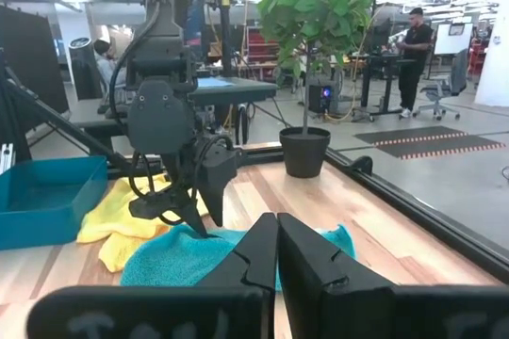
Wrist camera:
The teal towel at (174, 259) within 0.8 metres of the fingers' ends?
yes
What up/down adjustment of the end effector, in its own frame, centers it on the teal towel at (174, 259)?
0.211 metres down
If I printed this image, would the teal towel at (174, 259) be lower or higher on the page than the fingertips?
lower
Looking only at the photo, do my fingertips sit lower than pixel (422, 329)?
no
